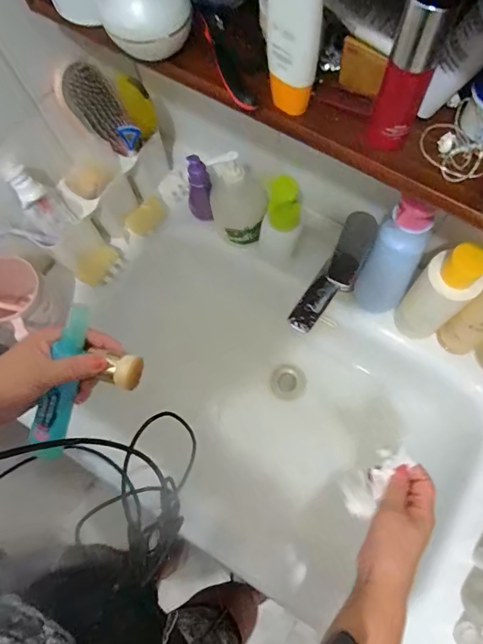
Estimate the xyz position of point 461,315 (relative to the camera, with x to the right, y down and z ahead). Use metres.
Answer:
(0.288, -0.007, 0.506)

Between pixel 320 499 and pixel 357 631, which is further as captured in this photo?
pixel 320 499

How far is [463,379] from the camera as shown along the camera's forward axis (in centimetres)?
58.0

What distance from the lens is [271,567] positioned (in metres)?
0.514

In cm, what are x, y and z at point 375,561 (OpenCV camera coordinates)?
(13.1, 23.1, 37.5)

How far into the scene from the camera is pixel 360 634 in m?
0.337

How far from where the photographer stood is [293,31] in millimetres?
292

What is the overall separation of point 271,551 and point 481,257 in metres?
0.449

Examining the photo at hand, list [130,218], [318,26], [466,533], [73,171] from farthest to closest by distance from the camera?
[130,218]
[73,171]
[466,533]
[318,26]

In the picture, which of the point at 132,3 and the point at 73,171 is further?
the point at 73,171

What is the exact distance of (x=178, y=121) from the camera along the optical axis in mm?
687

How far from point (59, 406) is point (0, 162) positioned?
301 millimetres

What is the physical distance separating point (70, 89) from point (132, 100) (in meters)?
0.070

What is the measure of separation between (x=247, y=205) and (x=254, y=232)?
6.8 cm

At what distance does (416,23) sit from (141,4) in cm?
22.9

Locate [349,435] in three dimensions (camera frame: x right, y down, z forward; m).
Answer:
(0.185, 0.190, 0.660)

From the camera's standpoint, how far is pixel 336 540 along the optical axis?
1.852 feet

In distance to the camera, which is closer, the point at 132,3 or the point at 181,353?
the point at 132,3

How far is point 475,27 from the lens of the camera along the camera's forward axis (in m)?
0.272

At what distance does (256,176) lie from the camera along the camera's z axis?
0.644 m

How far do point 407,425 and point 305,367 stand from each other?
195 mm

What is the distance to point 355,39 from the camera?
1.049 ft

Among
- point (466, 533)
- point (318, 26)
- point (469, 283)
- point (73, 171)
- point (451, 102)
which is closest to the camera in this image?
point (318, 26)
